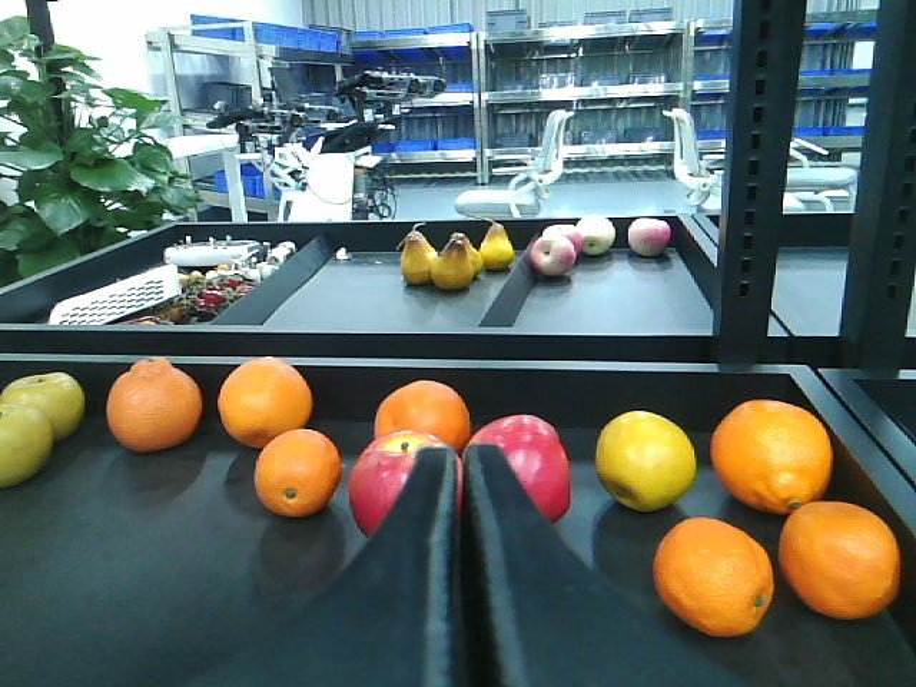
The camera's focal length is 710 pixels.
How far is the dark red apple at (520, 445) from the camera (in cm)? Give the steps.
Actual size ~ 8.2 cm
Edges: (494, 421), (570, 490)
Size in the image = sqrt((570 - 494)**2 + (490 - 421)**2) = 103 px
Distance from the camera = focal length * actual size / size in the image = 710 * 8.2 / 103 = 56.5 cm
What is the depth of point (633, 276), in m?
1.301
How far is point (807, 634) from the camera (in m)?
0.473
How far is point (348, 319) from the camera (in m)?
1.143
